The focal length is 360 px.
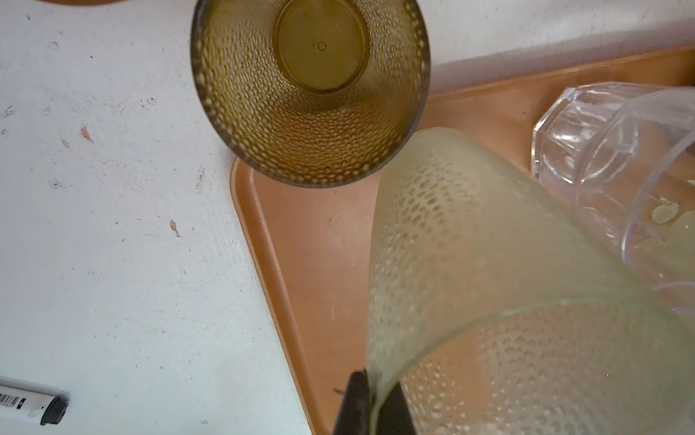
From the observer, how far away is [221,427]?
0.310m

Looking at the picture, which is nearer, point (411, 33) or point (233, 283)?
point (411, 33)

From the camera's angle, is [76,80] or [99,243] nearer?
[76,80]

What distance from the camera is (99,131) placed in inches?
7.65

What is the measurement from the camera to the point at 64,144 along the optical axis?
197 millimetres

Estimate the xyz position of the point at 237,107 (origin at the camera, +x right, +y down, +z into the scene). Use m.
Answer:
(-0.039, -0.037, 0.132)

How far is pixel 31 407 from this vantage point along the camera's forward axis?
0.887 ft

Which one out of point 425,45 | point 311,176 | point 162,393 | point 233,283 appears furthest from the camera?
point 162,393

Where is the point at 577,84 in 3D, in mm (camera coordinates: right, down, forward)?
(126, -68, 186)

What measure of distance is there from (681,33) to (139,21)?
27.8 cm

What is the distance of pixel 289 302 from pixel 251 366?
0.217ft

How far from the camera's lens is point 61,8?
0.549 feet

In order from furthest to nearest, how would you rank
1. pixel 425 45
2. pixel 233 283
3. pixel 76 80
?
1. pixel 233 283
2. pixel 76 80
3. pixel 425 45

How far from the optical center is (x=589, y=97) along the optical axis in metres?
0.172

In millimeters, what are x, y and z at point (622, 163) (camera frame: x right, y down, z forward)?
(107, -20, 133)

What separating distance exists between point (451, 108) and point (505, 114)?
32mm

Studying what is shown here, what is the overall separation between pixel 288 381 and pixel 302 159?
0.667ft

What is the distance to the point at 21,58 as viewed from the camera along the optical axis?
0.580 feet

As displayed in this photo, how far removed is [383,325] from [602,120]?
0.138 m

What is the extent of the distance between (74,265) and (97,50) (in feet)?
0.409

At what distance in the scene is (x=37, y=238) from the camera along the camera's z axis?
0.223 m

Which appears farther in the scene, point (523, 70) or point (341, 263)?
point (341, 263)

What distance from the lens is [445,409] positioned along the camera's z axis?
12.0 centimetres
